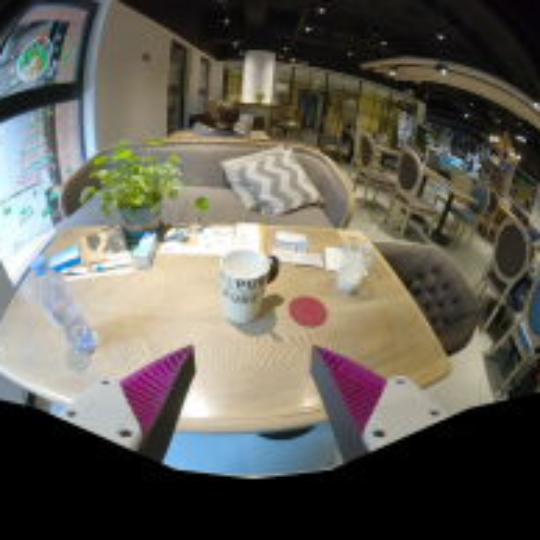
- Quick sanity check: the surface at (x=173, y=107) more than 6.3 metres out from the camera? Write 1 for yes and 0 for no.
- 0
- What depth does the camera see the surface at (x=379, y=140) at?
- 4.60 metres
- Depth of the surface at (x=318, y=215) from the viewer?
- 1.40 metres
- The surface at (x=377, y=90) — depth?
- 4.61 metres
